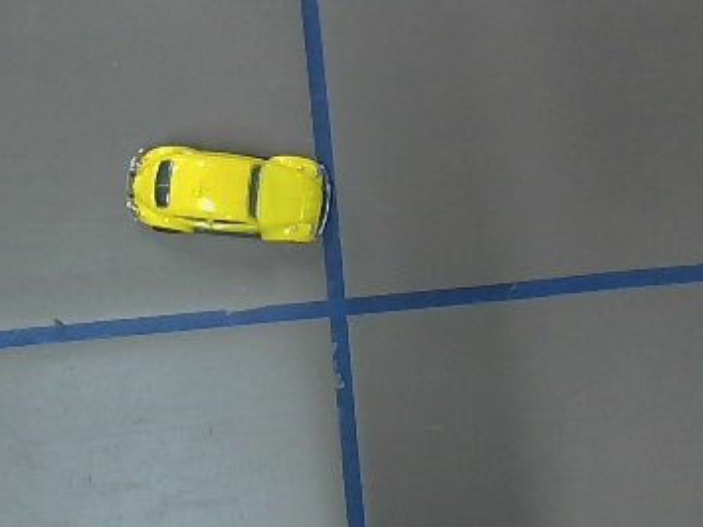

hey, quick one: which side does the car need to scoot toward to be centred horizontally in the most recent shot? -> Right
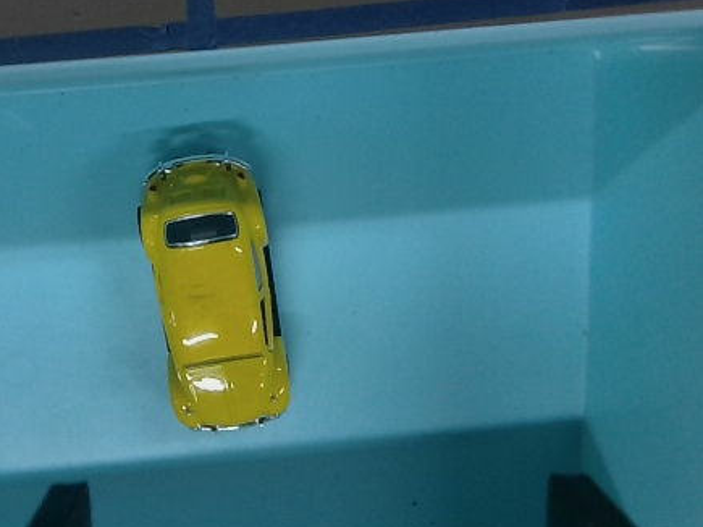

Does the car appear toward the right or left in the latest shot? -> Left
